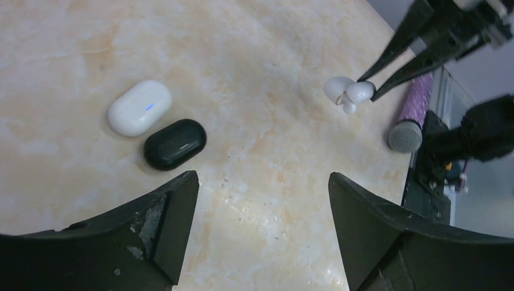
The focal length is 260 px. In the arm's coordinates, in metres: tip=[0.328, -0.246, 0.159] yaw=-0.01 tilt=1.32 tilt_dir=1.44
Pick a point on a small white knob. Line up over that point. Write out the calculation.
Small white knob: at (359, 91)
Where the gripper would land: (199, 215)
Gap right in the image ≈ 0.139 m
Gap up in the image ≈ 0.130 m
Image right, in the arm's axes = (cos(yaw), sin(yaw)) = (cos(-0.01), sin(-0.01)) = (1.000, -0.010)
Image up, in the arm's axes = (-sin(yaw), cos(yaw)) = (0.010, 1.000)
Move = gap right × image right + gap up × image up = 0.139 × (1.000, -0.010) + 0.130 × (0.010, 1.000) = (0.140, 0.129) m
Goal = tip + move = (0.328, -0.246) + (0.140, 0.129) = (0.468, -0.117) m
Distance to move = √(0.140² + 0.129²) = 0.190 m
Lined up to begin with (within 0.02 m)? 0.190 ≥ 0.02, so no
